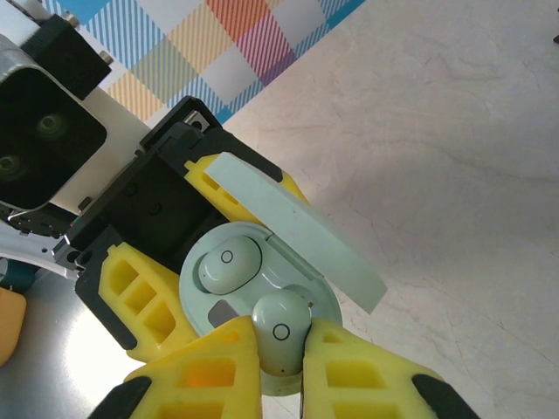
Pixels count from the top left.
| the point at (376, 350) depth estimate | 7.2 cm. |
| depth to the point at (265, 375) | 8.8 cm. |
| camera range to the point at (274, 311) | 8.1 cm. |
